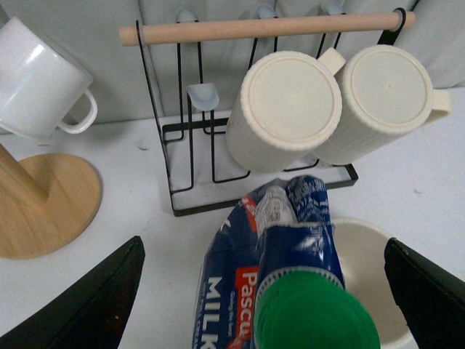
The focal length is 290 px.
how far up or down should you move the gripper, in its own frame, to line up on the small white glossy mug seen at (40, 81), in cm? Go 2.6 centimeters up.
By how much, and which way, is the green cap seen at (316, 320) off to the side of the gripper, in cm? Should be 1.3 centimeters to the right.
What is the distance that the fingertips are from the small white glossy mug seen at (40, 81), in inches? Something like 8.2 inches.
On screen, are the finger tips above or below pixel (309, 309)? In the frame, the finger tips are above pixel (309, 309).
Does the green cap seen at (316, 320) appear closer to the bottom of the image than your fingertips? Yes.
